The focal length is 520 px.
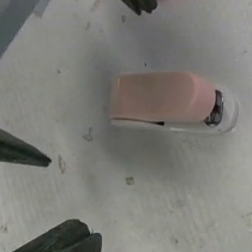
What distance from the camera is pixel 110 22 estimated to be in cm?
31.9

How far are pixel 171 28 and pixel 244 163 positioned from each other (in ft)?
0.291

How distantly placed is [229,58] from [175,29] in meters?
0.037

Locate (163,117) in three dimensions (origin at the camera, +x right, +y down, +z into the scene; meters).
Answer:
(0.019, -0.004, 0.251)

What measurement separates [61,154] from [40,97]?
0.124ft

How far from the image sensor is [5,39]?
11.0 cm

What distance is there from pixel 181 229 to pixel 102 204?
0.050m

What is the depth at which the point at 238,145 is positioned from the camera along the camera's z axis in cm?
27.7

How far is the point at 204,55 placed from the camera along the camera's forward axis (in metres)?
0.292

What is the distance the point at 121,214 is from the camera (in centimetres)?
30.0

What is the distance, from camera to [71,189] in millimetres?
316

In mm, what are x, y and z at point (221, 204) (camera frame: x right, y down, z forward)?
(52, 42, 276)

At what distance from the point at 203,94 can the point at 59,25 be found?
0.126 metres

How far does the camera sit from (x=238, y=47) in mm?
284

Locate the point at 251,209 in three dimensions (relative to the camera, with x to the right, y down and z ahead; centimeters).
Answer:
(6.7, 4.4, 26.9)

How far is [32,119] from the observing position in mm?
333

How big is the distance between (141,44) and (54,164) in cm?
8.7

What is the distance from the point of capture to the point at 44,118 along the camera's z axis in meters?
0.329
